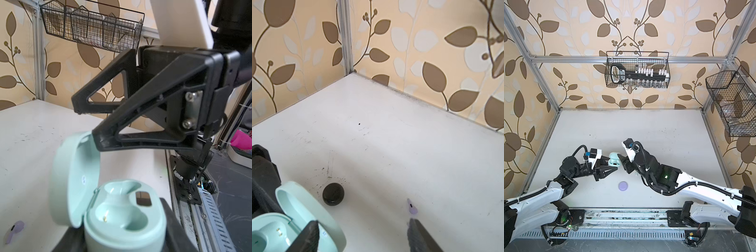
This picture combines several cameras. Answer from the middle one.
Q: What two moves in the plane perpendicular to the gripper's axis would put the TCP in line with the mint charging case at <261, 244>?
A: left 68mm and down 21mm
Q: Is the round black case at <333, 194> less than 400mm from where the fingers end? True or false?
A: true
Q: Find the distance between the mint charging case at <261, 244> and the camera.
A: 107mm
